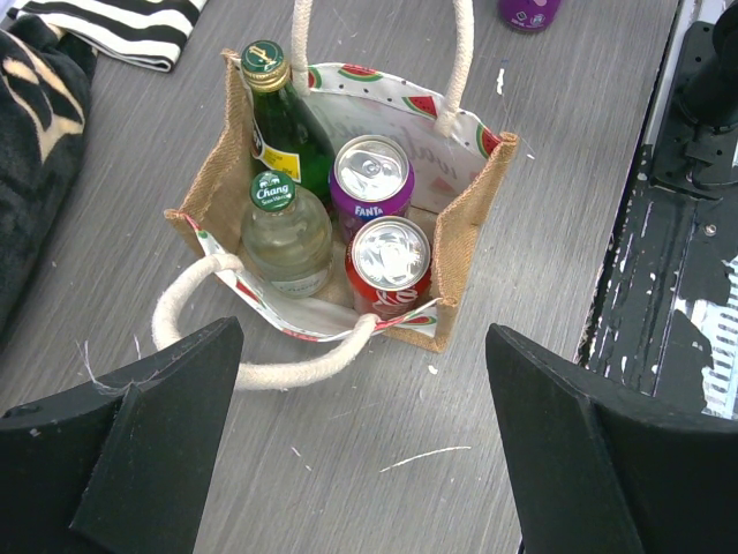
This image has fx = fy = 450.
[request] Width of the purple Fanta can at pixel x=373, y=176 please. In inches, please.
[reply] roughly 2.4 inches
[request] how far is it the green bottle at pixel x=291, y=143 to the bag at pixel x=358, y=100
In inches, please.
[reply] roughly 2.5 inches
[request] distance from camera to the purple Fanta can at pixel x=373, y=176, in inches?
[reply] roughly 12.8 inches
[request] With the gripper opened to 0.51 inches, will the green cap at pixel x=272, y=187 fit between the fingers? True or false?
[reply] false
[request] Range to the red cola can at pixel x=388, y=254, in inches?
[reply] roughly 12.1 inches
